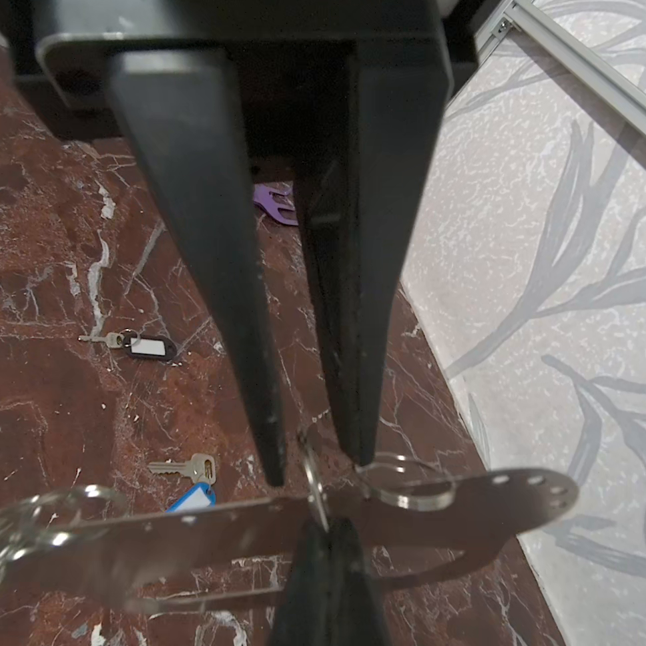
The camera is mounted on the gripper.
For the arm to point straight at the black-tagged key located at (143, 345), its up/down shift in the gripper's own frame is 13.8 centimetres down.
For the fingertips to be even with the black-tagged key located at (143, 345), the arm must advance 27.0 centimetres.
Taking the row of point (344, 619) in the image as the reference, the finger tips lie above it.
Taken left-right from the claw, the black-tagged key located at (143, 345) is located 15.4 centimetres left.
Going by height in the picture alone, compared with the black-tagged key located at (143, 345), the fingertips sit lower.
